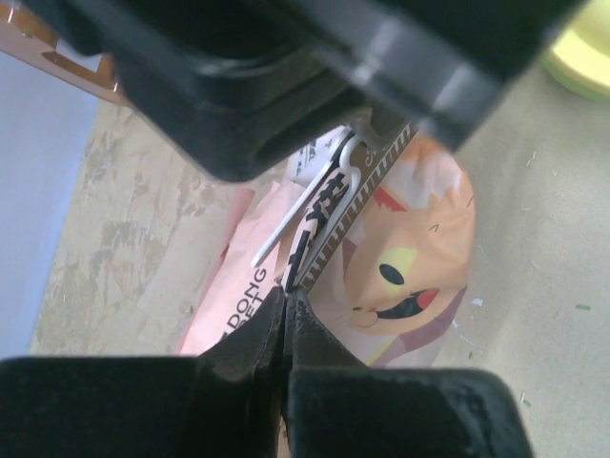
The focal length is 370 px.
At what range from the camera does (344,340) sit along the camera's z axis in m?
0.172

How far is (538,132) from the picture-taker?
254mm

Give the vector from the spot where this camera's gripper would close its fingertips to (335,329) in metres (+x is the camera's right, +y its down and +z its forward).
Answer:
(0.019, 0.019, 0.019)

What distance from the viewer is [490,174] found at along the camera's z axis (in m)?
0.263

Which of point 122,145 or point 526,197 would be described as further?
point 122,145

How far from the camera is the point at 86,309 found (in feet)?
1.389

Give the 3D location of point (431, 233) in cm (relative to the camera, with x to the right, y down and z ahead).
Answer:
(5.8, 0.1, 17.6)

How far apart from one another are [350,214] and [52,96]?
448mm

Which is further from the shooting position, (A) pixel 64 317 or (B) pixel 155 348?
(A) pixel 64 317

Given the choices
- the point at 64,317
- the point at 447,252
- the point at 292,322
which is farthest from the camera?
the point at 64,317

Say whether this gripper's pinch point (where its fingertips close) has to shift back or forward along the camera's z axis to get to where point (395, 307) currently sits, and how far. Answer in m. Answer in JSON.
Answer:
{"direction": "forward", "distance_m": 0.029}

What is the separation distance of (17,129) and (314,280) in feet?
1.445

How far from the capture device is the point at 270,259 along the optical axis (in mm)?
166

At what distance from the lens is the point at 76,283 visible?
0.436 m

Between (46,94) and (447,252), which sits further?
(46,94)

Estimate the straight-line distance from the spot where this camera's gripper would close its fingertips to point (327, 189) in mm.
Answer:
45

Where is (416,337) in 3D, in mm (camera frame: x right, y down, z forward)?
(55, 54, 189)

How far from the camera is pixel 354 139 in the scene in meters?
0.140

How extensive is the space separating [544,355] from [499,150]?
14.1cm

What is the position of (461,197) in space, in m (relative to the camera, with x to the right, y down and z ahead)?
(0.073, -0.016, 0.177)

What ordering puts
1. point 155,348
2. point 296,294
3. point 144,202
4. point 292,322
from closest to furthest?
point 292,322 → point 296,294 → point 155,348 → point 144,202

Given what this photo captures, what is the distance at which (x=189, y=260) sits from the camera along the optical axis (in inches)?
14.48

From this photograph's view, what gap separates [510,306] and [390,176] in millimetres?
144

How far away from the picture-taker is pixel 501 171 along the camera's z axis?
0.261 metres

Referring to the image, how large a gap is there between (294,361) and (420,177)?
0.416 feet

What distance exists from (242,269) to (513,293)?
18.7cm

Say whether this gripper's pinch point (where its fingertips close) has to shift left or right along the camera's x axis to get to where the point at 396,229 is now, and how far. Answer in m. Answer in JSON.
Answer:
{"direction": "right", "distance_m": 0.049}
